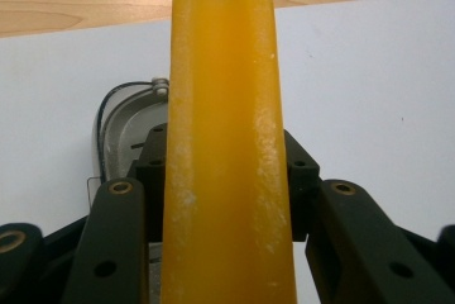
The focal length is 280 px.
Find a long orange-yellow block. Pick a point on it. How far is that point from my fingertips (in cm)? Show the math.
Where the fingertips would meet: pixel (223, 157), depth ≈ 11.2 cm
Long orange-yellow block: pixel (226, 231), depth ≈ 7.0 cm
Ahead = object depth − fingertip depth = 7.0 − 11.2 = -4.2 cm
Right of the fingertips ≈ -0.3 cm
Down from the fingertips ≈ 1.8 cm
Straight-line distance = √(ahead² + right² + down²) = √((-4.2)² + (-0.3)² + 1.8²) = 4.6 cm
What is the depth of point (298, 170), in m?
0.080
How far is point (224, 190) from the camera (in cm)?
7.3
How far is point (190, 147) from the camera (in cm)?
7.6
